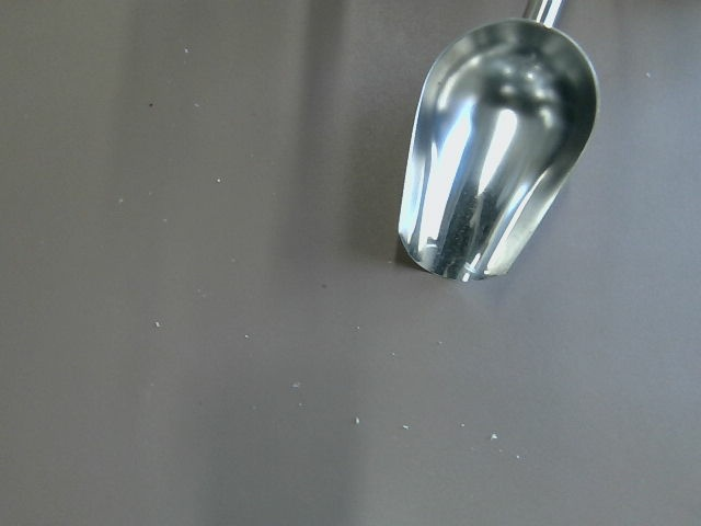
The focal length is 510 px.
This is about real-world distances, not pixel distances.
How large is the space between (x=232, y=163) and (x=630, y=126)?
9.82 inches

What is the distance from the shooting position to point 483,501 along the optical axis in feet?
0.961

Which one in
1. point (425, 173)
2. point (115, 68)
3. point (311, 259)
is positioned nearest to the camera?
point (425, 173)

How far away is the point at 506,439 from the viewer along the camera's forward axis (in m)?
0.296

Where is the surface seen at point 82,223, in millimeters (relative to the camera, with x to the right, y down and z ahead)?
(-173, -25, 325)

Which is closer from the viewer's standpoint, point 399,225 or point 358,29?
point 399,225

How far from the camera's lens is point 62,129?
1.093 feet

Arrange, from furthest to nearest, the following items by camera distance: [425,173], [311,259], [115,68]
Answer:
[115,68]
[311,259]
[425,173]

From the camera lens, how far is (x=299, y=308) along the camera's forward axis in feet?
1.023

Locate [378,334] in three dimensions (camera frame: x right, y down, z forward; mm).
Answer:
(16, 45, 307)

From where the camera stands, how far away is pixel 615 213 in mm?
307

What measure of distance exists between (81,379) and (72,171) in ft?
0.439

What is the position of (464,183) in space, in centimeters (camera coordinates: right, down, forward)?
(6.5, -4.5, 29.3)

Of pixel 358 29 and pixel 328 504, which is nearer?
pixel 328 504

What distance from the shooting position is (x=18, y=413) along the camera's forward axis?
1.029 ft

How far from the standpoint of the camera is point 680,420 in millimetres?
292

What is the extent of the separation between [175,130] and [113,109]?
0.149ft

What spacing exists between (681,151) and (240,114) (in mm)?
276

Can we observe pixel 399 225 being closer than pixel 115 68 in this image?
Yes

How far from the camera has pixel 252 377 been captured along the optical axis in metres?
0.308

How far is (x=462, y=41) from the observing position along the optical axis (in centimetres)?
28.0

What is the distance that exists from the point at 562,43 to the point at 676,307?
0.167 metres

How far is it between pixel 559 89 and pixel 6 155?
0.349 metres
